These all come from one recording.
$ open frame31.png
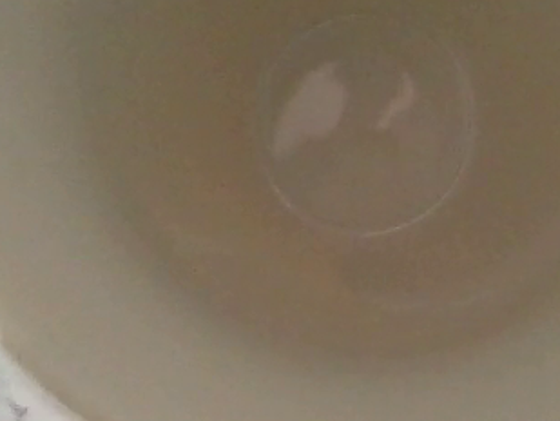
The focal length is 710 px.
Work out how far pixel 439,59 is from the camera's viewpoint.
Somewhere near 13.7cm.
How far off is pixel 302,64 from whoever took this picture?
Roughly 14.1cm from the viewpoint.
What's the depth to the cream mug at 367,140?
It's about 14.1cm away.
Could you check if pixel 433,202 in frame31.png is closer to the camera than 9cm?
Nope.
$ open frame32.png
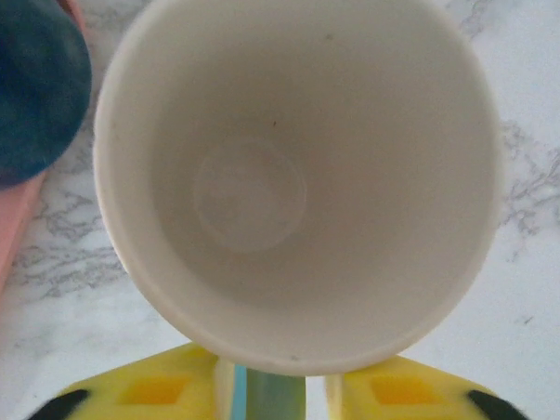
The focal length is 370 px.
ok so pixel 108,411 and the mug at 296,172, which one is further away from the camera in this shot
The mug at 296,172 is more distant.
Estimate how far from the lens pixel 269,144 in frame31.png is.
Around 14.2cm.
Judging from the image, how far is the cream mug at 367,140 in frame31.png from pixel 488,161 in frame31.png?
It comes to 2.7cm.
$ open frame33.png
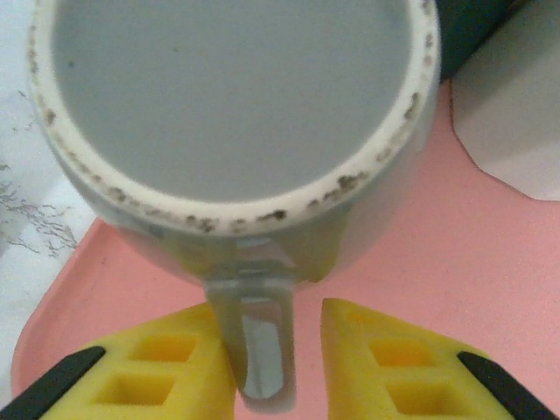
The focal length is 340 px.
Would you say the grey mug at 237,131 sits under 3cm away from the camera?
Nope.
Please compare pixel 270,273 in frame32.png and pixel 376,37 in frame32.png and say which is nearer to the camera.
Pixel 376,37 in frame32.png, I think.
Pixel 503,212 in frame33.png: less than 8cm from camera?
Nope.
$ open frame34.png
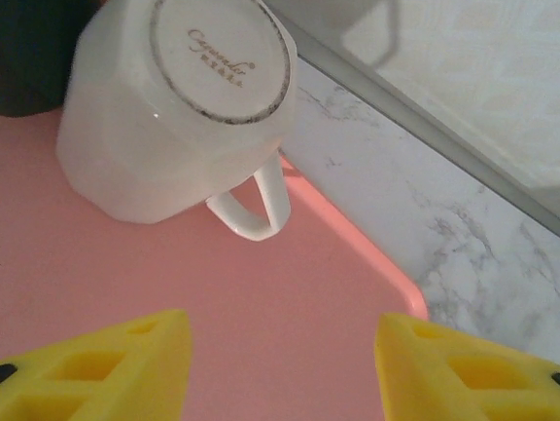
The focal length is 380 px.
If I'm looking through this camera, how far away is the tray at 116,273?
About 19.4cm from the camera.
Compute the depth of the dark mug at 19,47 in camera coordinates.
I'd estimate 13.0cm.
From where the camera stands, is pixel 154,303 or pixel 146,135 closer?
Looks like pixel 146,135.
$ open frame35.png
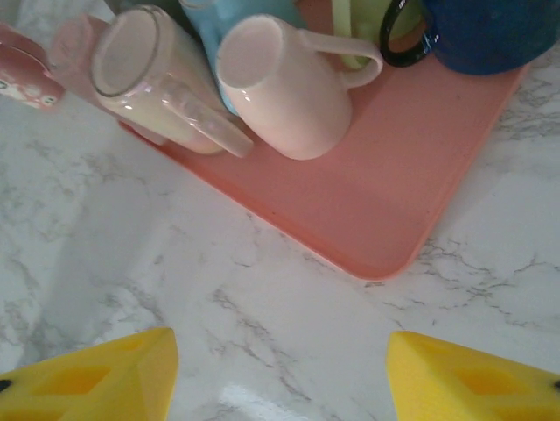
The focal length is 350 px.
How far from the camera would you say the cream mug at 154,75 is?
Estimated at 24.2cm.
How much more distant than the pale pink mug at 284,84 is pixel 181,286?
By about 12.8cm.
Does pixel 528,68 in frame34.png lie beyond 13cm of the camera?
Yep.
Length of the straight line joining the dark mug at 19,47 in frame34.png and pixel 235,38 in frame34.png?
The distance is about 7.7cm.
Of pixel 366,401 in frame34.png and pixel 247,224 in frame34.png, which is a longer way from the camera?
That's pixel 366,401 in frame34.png.
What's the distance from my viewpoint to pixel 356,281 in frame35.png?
Roughly 27.0cm.
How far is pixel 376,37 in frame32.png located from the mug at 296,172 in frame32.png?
7.6cm or so.
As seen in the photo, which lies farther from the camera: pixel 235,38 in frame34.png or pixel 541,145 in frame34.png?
The more distant is pixel 541,145 in frame34.png.
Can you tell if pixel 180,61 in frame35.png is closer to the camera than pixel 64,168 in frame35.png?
Yep.
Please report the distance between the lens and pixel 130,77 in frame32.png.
About 6.3cm.
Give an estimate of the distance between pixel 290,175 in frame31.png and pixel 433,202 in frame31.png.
My estimate is 2.9cm.
